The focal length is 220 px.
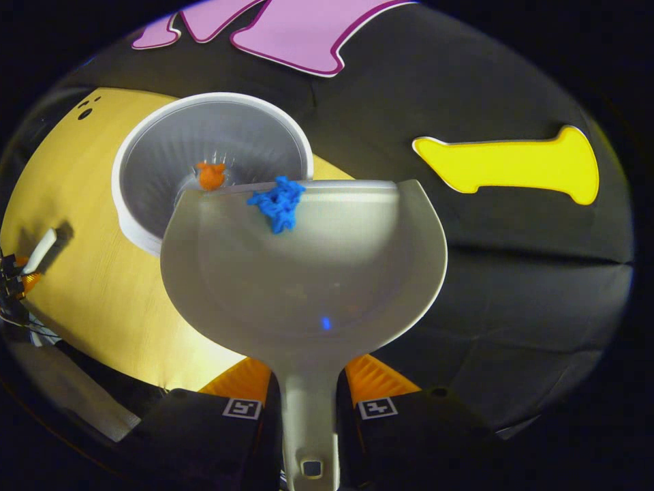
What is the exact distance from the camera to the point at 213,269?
15.4cm

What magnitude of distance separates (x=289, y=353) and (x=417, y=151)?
0.336 m

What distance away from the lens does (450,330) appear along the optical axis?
55.0 cm

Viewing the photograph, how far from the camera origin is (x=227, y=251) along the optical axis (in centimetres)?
16.3

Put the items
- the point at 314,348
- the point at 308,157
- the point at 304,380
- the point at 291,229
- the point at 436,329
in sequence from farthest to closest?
the point at 436,329 → the point at 308,157 → the point at 291,229 → the point at 314,348 → the point at 304,380

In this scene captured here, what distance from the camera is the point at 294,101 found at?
0.268 m

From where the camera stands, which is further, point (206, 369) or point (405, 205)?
point (206, 369)

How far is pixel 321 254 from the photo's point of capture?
16.9 centimetres

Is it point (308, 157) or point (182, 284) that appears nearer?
point (182, 284)

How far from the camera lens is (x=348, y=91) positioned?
211 mm

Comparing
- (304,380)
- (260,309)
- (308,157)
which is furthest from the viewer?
(308,157)

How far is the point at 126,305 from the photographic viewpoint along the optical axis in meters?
0.282

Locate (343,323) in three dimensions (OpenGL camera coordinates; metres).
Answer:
(0.013, -0.063, -0.147)

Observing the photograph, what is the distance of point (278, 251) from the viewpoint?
168 millimetres

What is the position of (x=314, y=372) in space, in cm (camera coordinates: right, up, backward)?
(-0.5, -7.6, -9.8)

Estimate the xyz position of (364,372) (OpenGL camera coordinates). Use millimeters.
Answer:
(22, -77, -97)

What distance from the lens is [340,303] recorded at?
15.6cm

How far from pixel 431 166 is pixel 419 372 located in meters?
0.705

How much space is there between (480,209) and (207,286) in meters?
0.462

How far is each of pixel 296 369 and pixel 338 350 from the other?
1.23 inches

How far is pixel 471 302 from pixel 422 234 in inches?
21.28

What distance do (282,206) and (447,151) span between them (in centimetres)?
25.5

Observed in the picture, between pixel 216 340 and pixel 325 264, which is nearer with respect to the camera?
pixel 216 340
